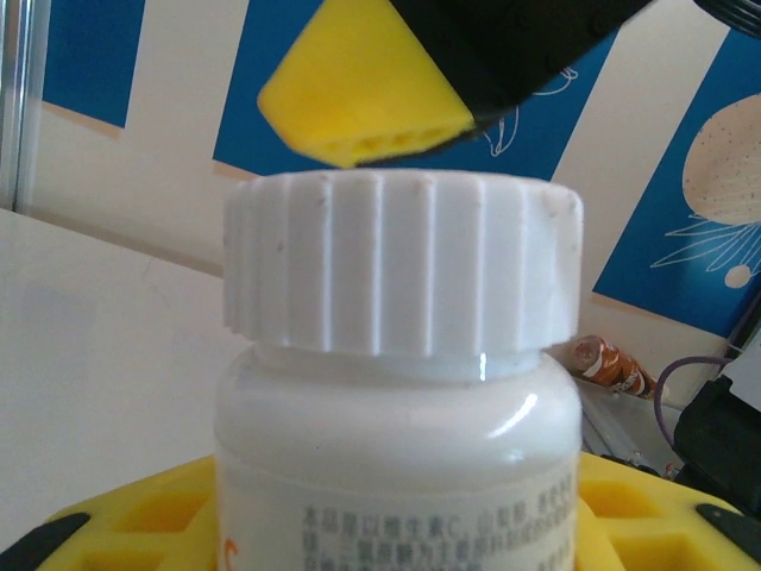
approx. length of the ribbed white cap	5.1 centimetres
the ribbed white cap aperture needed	2.1 centimetres
